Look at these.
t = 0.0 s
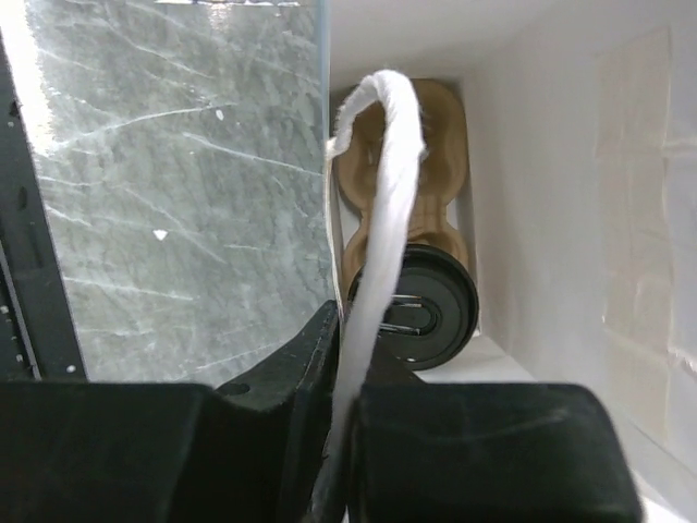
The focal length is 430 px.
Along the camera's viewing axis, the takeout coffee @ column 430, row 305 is 258mm out.
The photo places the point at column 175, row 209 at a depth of 341mm.
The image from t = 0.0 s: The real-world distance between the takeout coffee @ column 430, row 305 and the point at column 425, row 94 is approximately 143mm.
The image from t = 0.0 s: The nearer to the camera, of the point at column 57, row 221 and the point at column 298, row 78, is the point at column 57, row 221.
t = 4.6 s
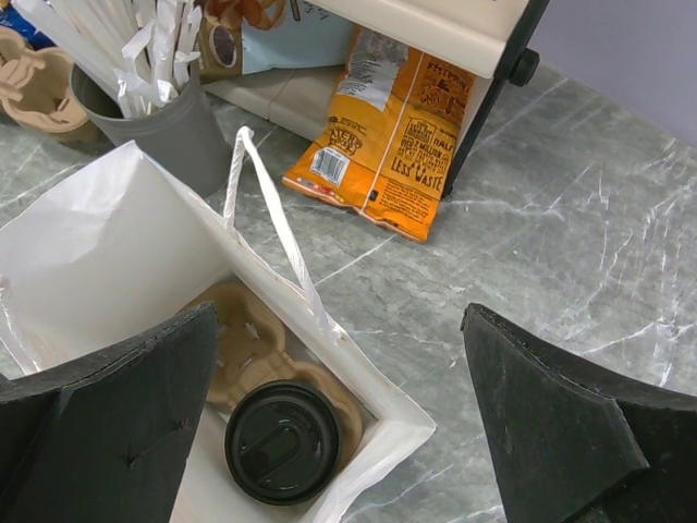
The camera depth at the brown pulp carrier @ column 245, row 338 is 457mm.
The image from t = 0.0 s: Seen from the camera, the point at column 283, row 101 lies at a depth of 363mm.
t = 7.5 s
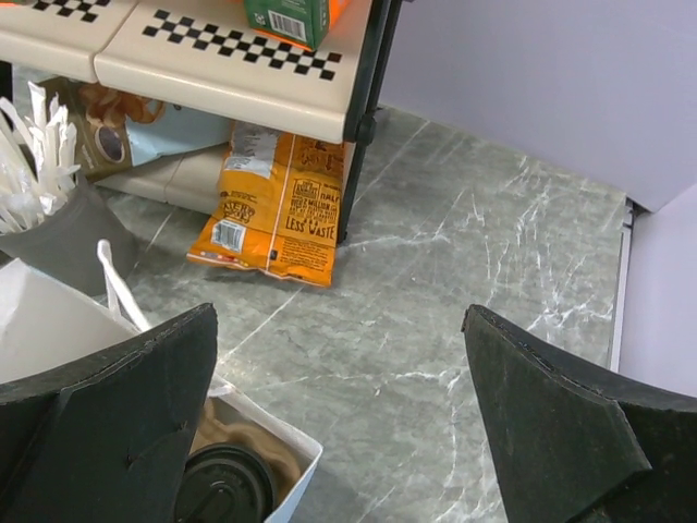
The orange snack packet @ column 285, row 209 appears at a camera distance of 526mm.
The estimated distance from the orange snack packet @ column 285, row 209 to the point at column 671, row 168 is 526mm.
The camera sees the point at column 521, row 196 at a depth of 637mm.
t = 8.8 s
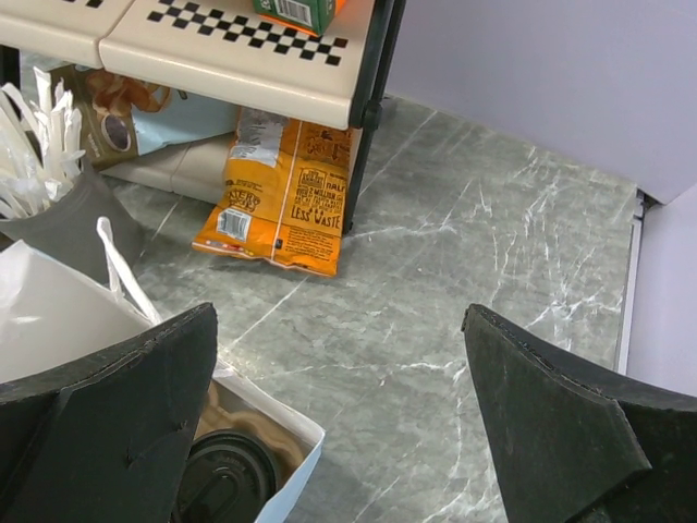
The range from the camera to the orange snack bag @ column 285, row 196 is 522mm.
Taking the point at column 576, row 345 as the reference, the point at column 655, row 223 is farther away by 105mm.
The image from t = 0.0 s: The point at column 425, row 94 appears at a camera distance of 289mm.
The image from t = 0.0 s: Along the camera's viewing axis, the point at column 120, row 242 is 328mm out.
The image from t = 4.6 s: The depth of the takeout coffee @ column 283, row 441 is 312mm.
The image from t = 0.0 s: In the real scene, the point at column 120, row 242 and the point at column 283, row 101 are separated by 174mm, point to point.
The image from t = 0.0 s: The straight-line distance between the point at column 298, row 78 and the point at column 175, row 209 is 151mm.
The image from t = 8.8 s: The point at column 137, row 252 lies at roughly 535mm from the camera.
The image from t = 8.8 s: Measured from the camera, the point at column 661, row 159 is 589mm away.
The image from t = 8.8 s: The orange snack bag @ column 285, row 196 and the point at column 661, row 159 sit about 518mm from each other.
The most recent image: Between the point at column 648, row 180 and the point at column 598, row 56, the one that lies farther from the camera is the point at column 648, row 180.
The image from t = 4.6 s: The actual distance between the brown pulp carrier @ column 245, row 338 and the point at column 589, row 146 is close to 493mm.
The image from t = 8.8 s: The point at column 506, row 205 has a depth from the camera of 612mm.
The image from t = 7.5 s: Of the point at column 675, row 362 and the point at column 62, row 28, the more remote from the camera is the point at column 675, row 362.
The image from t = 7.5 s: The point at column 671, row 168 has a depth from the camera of 582mm.
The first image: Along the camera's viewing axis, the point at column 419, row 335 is 260mm out.
